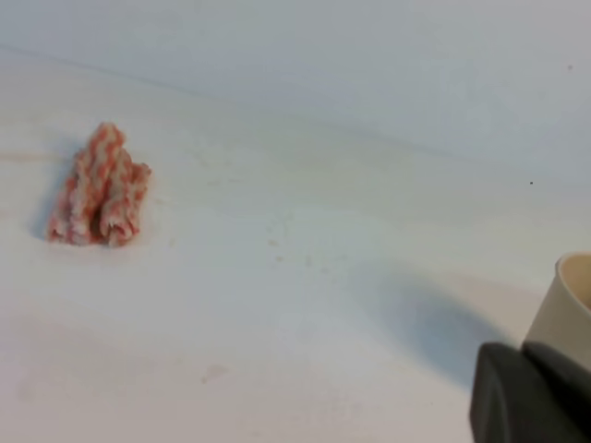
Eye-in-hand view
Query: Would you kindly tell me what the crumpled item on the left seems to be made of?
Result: It seems to be made of soft fabric.
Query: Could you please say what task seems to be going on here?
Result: Possibly tidying or moving tabletop items
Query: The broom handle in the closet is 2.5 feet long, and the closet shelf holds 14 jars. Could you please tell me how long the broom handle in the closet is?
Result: 2.5 feet
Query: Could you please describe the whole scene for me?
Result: A pale, nearly bare surface fills most of the view, with a crumpled, mottled red and white item lying toward the left. At the lower right, dark gripper fingers are next to a light tan, rounded object that is partly cut off by the edge of the photo.
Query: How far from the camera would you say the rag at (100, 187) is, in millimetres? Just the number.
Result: 394
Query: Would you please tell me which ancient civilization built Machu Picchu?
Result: The Inca
